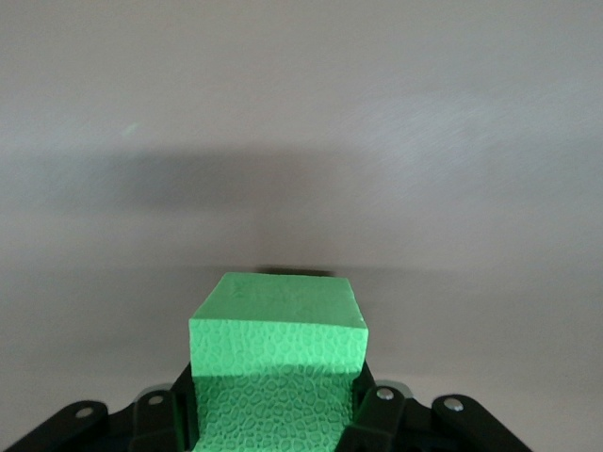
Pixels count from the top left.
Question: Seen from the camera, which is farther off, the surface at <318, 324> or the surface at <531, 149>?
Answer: It would be the surface at <531, 149>.

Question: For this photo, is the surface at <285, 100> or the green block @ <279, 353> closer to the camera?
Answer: The green block @ <279, 353> sits closer.

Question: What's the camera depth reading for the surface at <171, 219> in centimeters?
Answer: I'd say 19.2 cm.

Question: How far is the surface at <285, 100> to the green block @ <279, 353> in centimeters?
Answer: They're about 12.0 cm apart.

